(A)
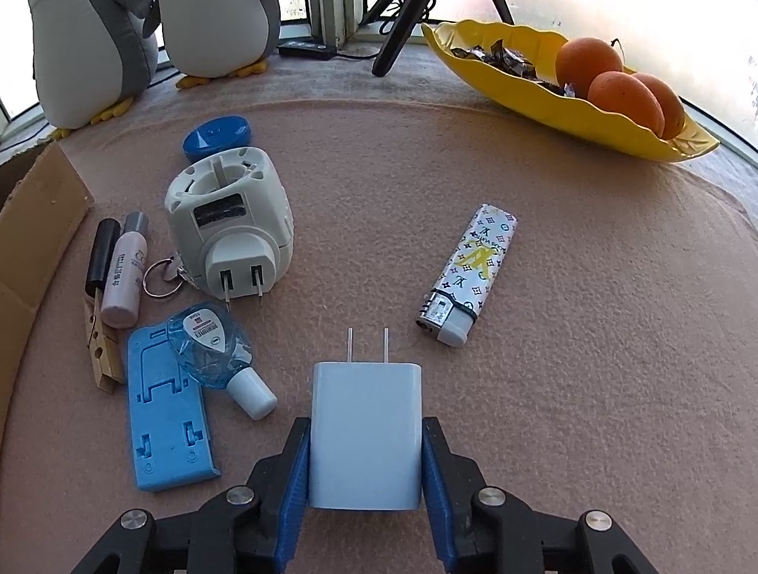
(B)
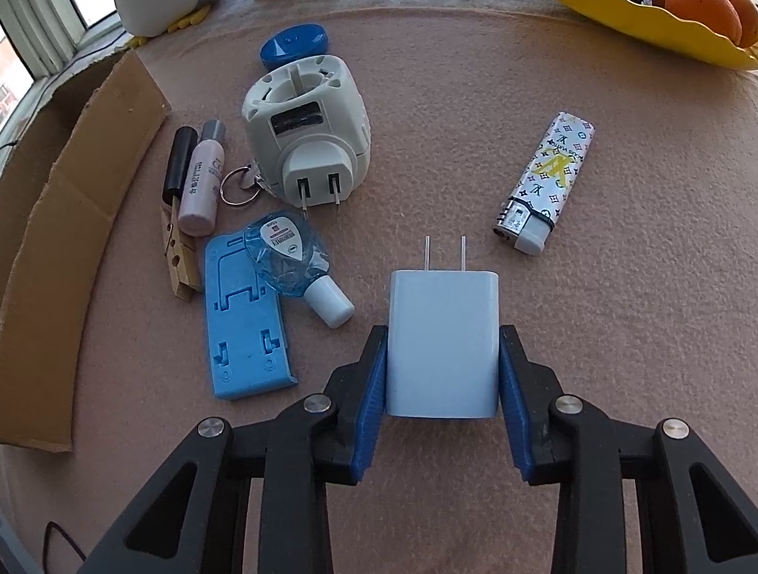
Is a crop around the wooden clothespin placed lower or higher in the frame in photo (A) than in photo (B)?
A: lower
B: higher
A: lower
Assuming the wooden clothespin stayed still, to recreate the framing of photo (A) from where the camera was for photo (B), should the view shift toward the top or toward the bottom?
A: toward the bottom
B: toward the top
B: toward the top
